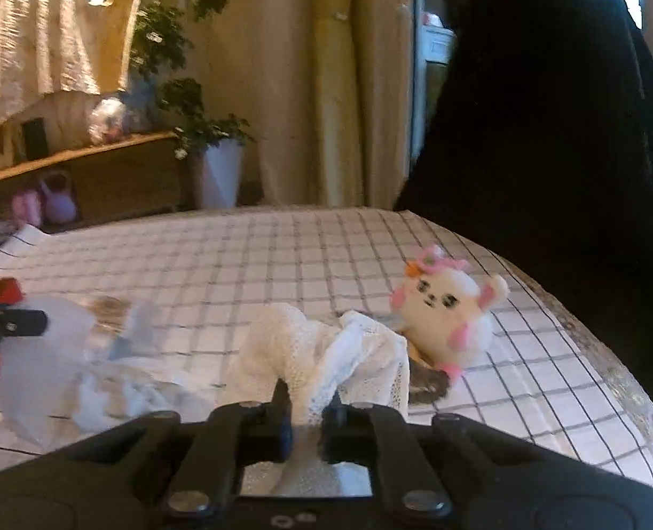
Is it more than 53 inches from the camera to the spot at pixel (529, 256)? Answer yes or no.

no

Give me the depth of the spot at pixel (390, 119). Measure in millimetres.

1594 millimetres

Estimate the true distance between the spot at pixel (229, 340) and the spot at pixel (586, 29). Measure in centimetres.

69.8 centimetres

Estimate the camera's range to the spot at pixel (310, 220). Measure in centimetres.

68.8 centimetres

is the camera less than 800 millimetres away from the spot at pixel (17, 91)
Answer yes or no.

no

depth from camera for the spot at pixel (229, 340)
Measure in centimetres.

40.1 centimetres

